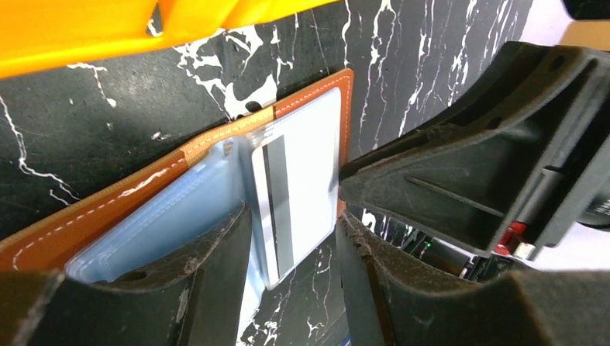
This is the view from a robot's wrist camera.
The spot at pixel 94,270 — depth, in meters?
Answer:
0.099
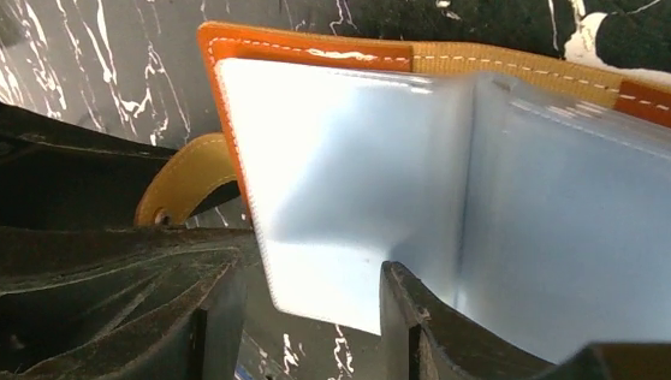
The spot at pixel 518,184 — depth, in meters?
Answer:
0.110
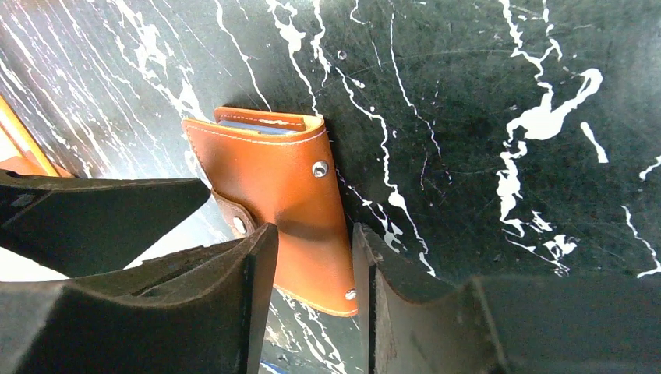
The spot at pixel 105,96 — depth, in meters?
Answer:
0.246
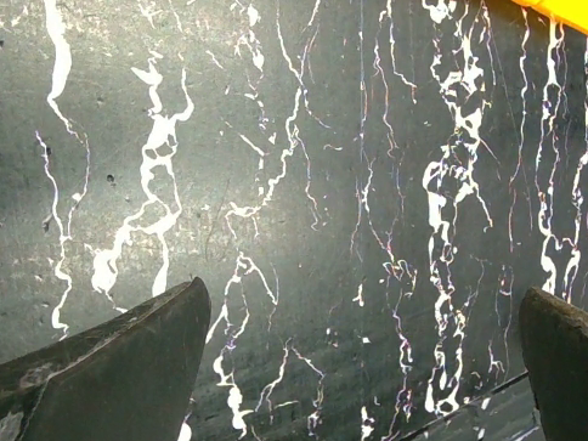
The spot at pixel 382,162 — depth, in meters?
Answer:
0.336
